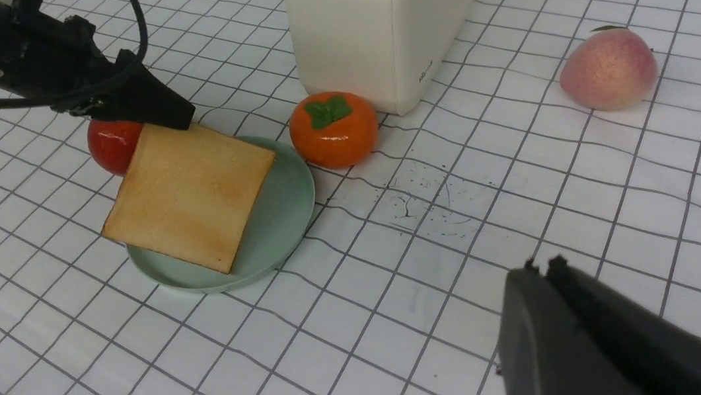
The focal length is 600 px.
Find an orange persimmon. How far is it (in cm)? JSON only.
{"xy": [335, 118], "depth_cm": 56.7}
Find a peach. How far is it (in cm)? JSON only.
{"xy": [610, 71], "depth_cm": 53.9}
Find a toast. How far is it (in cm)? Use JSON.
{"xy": [197, 174], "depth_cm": 51.3}
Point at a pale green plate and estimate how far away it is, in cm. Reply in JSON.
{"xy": [282, 212], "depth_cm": 56.9}
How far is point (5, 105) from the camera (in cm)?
40.4
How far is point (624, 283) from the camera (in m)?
0.463
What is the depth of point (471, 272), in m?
0.496
